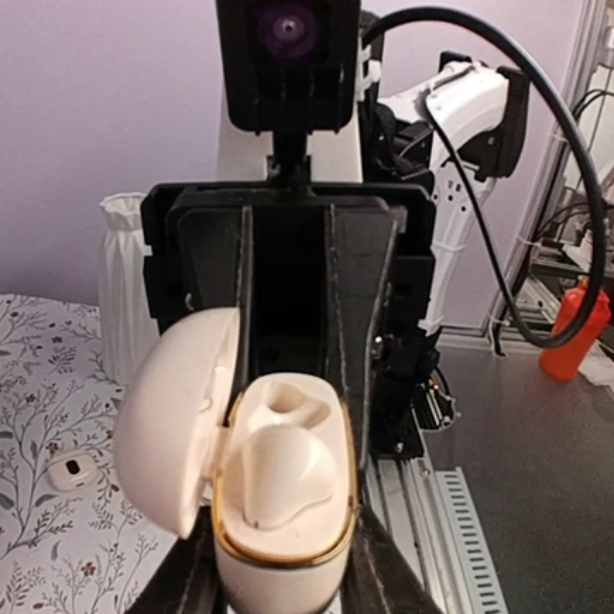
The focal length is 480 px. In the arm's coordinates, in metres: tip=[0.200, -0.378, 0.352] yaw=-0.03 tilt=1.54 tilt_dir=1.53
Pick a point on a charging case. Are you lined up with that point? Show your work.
Charging case: at (275, 459)
Spot straight below the gripper: (283, 524)
Gap right in the picture ≈ -0.006 m
Gap up in the picture ≈ -0.012 m, after correcting for the viewing angle (in raw pixels, the point is above the landing spot)
Picture right, in the arm's axes = (cos(yaw), sin(yaw)) = (cos(-0.03), sin(-0.03)) = (1.000, -0.030)
Picture up, in the arm's axes = (-sin(yaw), cos(yaw)) = (0.030, 1.000)
Move = gap right · picture right + gap up · picture up = -0.006 · (1.000, -0.030) + (-0.012) · (0.030, 1.000) = (-0.006, -0.012) m
Goal = tip + move = (0.200, -0.378) + (-0.006, -0.012) = (0.194, -0.390) m
Distance to move = √((-0.006)² + (-0.012)²) = 0.013 m
Lined up (within 0.02 m)? 0.013 < 0.02, so yes
